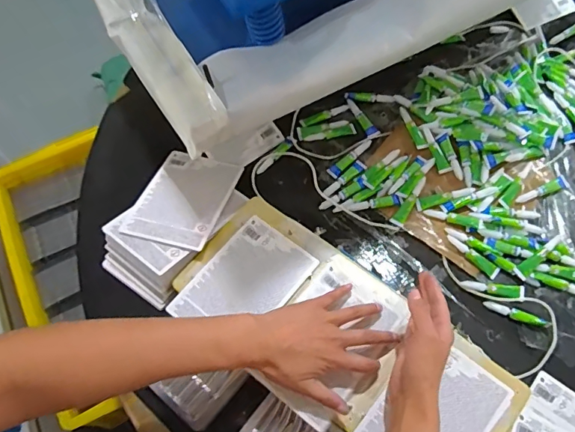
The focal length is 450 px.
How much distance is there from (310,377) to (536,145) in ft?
1.575

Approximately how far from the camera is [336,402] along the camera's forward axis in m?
0.454

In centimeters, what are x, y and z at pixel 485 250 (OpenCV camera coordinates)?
(26.9, 4.7, 58.6)

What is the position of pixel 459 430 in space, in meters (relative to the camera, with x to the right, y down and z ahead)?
(0.187, 0.232, 0.456)

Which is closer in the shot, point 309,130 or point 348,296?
point 348,296

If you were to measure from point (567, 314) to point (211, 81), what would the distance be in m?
0.534

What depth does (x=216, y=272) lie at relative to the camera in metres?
0.579

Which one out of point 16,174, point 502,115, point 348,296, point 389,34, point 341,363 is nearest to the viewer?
point 341,363

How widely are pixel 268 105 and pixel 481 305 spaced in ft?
1.240

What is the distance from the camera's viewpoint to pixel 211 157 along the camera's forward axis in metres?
0.694

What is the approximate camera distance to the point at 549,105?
2.243ft

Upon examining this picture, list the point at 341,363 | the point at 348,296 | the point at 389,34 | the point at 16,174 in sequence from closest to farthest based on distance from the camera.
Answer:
the point at 341,363
the point at 348,296
the point at 389,34
the point at 16,174

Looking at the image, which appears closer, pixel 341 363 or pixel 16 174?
pixel 341 363

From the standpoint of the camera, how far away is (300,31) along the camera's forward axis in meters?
0.587

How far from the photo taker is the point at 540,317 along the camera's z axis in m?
0.538

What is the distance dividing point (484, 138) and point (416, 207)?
14.7cm

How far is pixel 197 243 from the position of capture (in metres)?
0.590

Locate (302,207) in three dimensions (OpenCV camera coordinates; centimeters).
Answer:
(2.3, -1.2, 66.2)

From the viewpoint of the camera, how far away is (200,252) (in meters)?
0.594

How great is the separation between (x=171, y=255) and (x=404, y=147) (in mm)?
374

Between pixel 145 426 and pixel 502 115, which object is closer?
pixel 145 426

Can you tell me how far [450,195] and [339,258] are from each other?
191 mm

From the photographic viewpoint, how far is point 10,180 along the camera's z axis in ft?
3.214
